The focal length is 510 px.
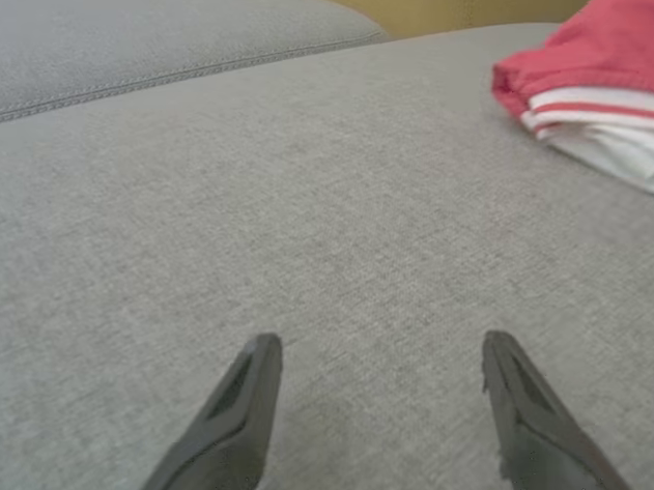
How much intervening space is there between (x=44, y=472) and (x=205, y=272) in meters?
0.06

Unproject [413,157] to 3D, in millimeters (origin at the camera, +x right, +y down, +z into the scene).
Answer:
(34, -34, 200)

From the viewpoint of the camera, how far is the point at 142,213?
168 millimetres

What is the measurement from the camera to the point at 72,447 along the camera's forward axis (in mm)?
98

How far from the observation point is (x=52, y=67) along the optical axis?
0.46m

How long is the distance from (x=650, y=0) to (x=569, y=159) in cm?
6.3

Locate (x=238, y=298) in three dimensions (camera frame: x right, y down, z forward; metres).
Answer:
(-0.023, 0.014, 0.134)

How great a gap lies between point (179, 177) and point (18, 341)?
8.3cm

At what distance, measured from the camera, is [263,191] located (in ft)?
0.59

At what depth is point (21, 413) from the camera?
0.344 feet

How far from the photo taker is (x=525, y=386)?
8.4 centimetres

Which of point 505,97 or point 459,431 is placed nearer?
point 459,431

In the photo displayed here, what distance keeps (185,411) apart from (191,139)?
0.453ft

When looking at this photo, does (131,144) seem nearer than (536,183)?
No

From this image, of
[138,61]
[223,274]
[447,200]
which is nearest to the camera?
[223,274]

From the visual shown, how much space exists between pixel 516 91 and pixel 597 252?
9.4 cm

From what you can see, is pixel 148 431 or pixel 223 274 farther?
pixel 223 274

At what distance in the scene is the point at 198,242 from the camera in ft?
0.51

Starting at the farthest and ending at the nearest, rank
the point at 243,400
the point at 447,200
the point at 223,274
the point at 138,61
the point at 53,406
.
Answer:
the point at 138,61 > the point at 447,200 > the point at 223,274 > the point at 53,406 > the point at 243,400

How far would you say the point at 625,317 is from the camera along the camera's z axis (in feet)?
0.42

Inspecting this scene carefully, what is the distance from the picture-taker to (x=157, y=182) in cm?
18.6

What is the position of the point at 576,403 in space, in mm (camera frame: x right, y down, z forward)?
(56, 35, 106)
